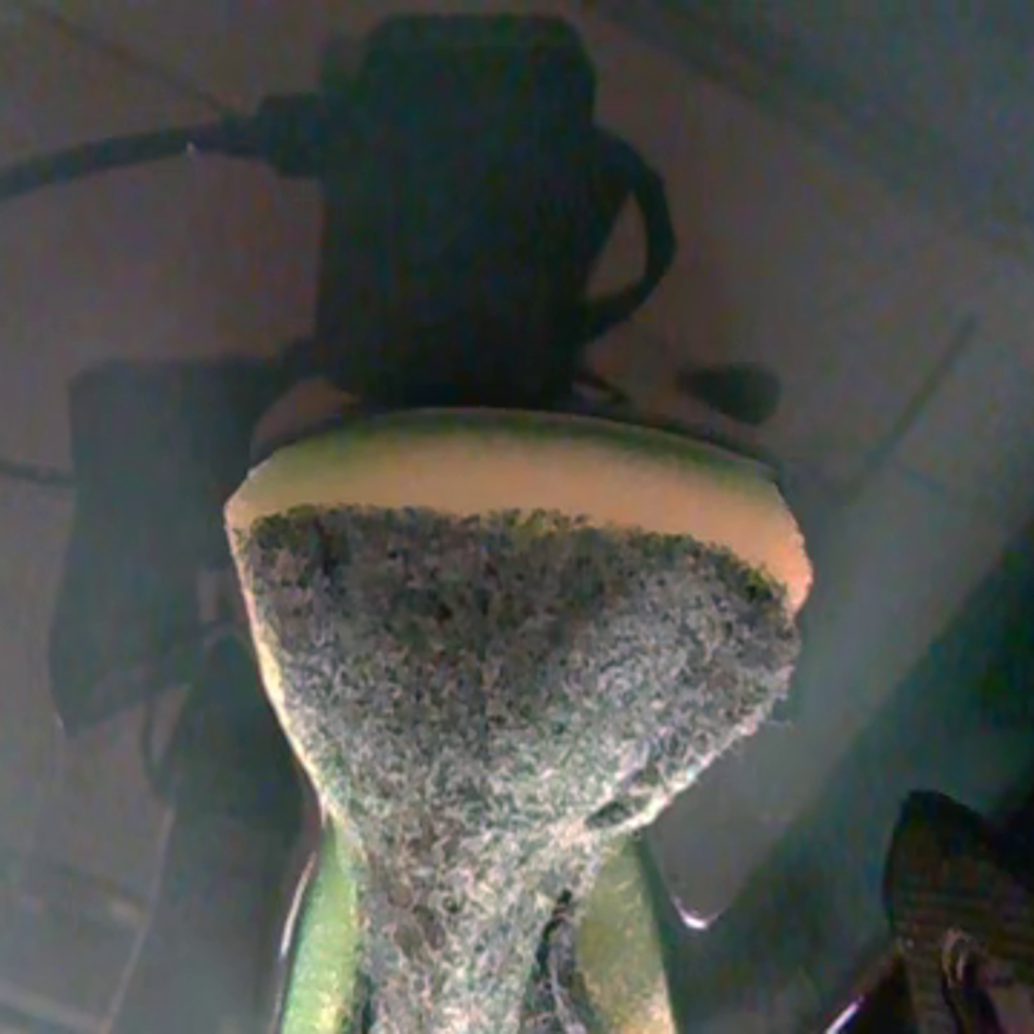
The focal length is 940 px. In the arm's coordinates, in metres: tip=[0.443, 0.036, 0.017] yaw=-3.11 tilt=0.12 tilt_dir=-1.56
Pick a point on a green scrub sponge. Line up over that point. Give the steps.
Green scrub sponge: at (506, 662)
Spot straight below the gripper: (426, 849)
Gap right in the picture ≈ 0.007 m
Gap up in the picture ≈ 0.025 m
Picture right, in the arm's axes = (cos(yaw), sin(yaw)) = (cos(-3.11), sin(-3.11)) = (-1.000, -0.032)
Picture up, in the arm's axes = (-sin(yaw), cos(yaw)) = (0.032, -1.000)
Move = gap right × picture right + gap up × picture up = 0.007 × (-1.000, -0.032) + 0.025 × (0.032, -1.000) = (-0.006, -0.025) m
Target = tip + move = (0.443, 0.036) + (-0.006, -0.025) = (0.437, 0.011) m
Length of the move = √((-0.006)² + (-0.025)²) = 0.026 m
Lined up before the move (within 0.02 m)? 0.026 ≥ 0.02, so no
